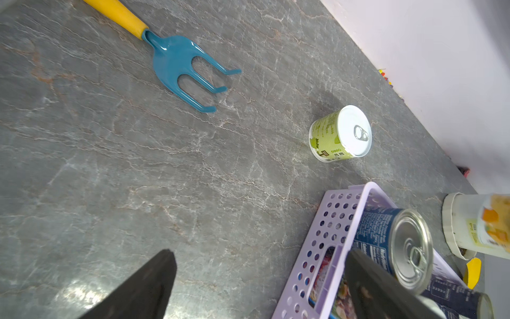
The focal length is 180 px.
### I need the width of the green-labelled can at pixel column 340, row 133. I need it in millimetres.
69 mm, roughly.

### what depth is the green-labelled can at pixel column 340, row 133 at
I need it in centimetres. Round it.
It's about 26 cm away.

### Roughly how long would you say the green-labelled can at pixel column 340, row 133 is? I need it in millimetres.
98 mm end to end.

